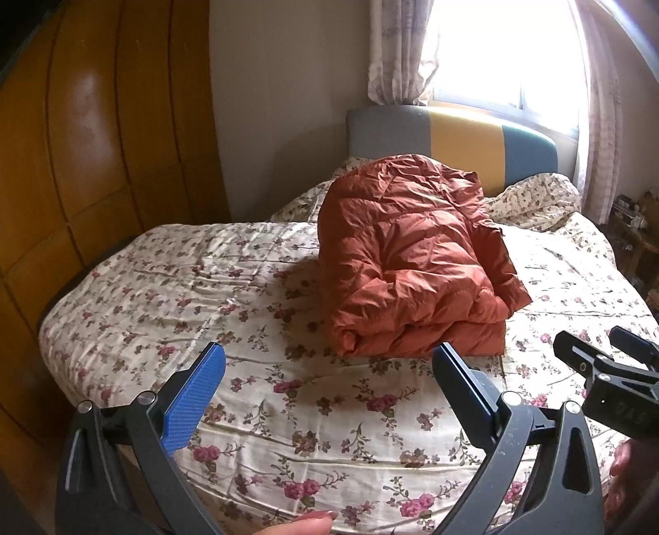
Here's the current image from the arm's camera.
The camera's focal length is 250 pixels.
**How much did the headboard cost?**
I can't tell the headboard's price from a photo.

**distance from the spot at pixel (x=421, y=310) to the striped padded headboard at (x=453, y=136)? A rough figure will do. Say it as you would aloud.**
one hundred seven centimetres

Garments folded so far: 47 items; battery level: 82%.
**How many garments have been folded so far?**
So far, 47 items have been folded.

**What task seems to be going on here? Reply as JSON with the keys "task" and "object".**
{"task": "folding or handling a puffy garment on a bed", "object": "reddish-orange puffer jacket"}

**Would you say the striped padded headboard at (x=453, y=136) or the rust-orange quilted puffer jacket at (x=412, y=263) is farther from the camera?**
the striped padded headboard

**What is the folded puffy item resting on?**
A bed with a floral cover

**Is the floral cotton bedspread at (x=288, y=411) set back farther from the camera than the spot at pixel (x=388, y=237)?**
no

